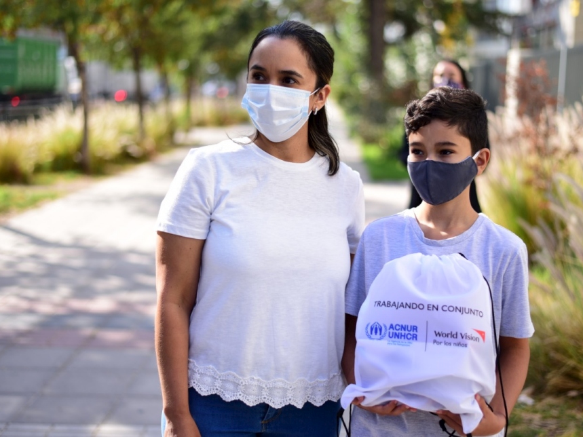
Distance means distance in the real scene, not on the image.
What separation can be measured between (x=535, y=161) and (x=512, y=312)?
211 inches

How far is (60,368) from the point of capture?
5.16 metres

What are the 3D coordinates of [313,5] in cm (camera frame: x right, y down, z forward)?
(71, -673, 2354)

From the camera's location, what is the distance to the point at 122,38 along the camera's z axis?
758 inches

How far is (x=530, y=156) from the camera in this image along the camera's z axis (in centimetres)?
717

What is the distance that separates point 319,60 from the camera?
7.41 feet

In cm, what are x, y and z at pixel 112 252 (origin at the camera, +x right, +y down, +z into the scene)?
(-211, 40, 879)

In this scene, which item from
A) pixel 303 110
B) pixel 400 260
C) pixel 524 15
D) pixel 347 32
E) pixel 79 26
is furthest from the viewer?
pixel 347 32

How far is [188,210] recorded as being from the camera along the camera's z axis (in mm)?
2048

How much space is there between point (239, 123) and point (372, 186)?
67.5ft

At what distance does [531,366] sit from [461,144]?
2822 millimetres

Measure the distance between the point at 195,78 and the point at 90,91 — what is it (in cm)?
2087

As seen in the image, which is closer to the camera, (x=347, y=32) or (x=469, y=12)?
(x=469, y=12)

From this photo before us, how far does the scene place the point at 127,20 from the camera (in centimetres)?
1798

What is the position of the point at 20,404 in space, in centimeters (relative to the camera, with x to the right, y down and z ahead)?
(-164, 113, 452)

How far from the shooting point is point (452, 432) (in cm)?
193

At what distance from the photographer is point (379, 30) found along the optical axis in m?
20.6

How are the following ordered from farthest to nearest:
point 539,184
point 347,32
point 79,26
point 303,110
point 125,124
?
point 347,32 → point 125,124 → point 79,26 → point 539,184 → point 303,110

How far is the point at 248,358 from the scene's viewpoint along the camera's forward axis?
83.2 inches

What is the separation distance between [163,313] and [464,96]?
1049 mm

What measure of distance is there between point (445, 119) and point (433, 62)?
23.9 metres

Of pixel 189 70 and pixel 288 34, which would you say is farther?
pixel 189 70
